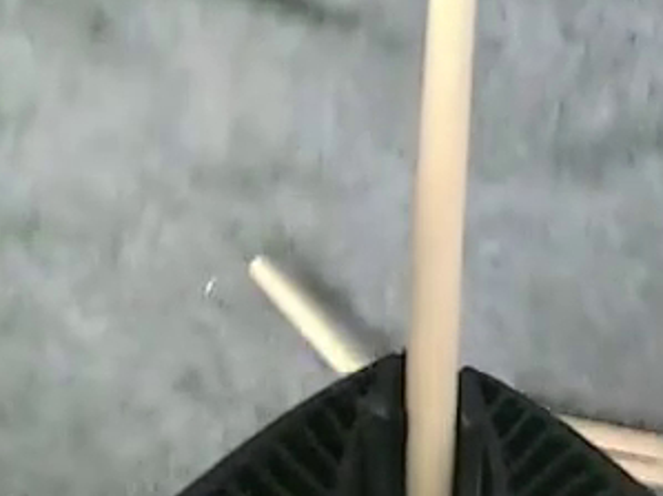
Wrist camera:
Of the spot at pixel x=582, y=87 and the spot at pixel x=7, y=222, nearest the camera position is the spot at pixel x=582, y=87.
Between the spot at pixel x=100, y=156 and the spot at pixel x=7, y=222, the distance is 3 cm.
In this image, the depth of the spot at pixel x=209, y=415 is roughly 25 cm.
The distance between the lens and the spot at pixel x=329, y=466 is 11 cm.
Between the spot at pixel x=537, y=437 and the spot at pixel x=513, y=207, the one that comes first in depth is the spot at pixel x=537, y=437.
